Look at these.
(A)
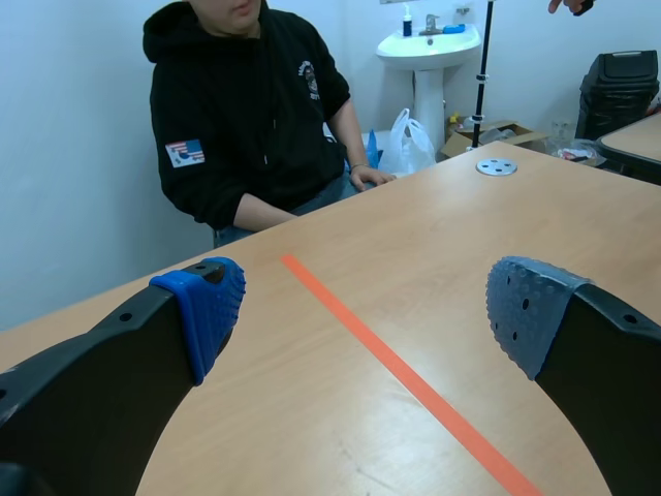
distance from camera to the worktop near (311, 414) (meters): 0.392
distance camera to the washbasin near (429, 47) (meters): 2.351
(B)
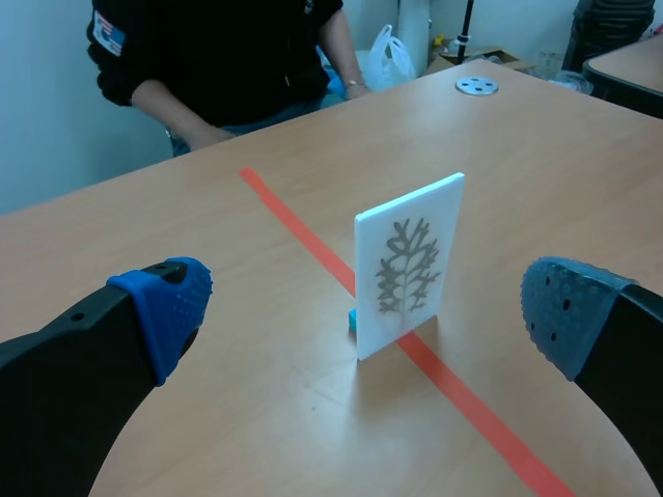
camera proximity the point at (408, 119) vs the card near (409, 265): card near (409, 265)
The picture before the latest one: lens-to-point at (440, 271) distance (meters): 0.554
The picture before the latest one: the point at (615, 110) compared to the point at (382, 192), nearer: point at (382, 192)
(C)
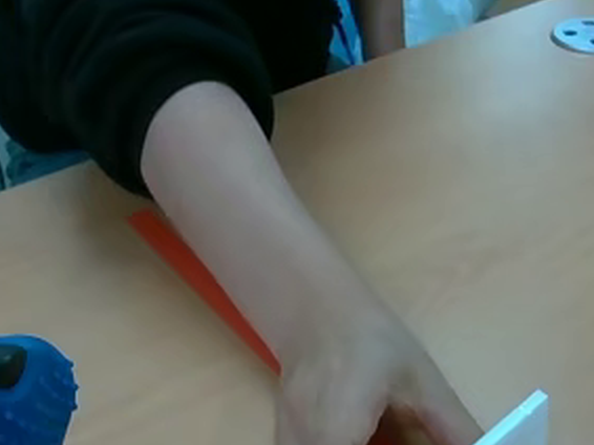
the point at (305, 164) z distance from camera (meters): 0.636
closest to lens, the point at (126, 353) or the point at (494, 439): point at (494, 439)
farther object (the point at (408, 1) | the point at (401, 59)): point at (408, 1)
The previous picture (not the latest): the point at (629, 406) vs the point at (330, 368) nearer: point at (629, 406)
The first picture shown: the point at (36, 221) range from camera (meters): 0.840
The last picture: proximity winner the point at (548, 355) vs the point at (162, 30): point at (548, 355)
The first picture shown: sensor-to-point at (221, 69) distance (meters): 0.813
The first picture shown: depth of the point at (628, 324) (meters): 0.081
